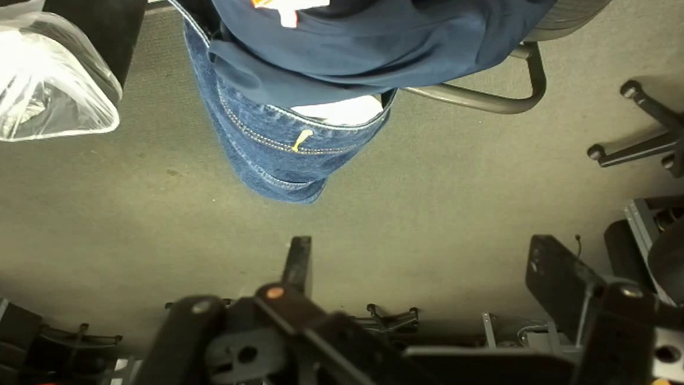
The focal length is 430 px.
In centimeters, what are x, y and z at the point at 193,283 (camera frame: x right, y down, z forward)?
(-110.8, 68.4, 319.8)

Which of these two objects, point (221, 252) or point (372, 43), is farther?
point (221, 252)

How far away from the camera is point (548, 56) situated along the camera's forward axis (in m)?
1.488

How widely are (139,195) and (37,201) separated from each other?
604mm

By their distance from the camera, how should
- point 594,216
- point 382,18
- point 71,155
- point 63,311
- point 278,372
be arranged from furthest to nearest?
point 63,311 > point 594,216 > point 71,155 > point 382,18 > point 278,372

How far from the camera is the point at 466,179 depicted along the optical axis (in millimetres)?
2065

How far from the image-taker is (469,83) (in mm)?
1579

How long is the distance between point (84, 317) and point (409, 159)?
3.513 meters

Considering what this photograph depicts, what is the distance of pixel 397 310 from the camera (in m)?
3.517

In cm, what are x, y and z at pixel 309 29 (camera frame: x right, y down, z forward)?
(-2.1, -10.3, 27.4)

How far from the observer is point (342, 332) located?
0.093 meters

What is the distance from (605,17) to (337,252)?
184.1 centimetres

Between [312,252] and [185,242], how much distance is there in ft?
2.588

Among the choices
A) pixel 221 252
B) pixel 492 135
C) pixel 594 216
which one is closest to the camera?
pixel 492 135

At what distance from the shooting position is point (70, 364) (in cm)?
413.9

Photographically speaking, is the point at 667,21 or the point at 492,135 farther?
the point at 492,135

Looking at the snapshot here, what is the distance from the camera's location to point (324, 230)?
249.1 cm

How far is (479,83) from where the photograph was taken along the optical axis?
5.182 ft

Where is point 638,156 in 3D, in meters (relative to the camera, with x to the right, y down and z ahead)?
(1.242, -0.151, 1.826)

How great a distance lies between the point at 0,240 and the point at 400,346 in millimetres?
3175

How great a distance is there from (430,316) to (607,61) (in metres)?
2.601

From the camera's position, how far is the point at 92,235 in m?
2.603

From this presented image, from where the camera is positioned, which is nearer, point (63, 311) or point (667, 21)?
point (667, 21)
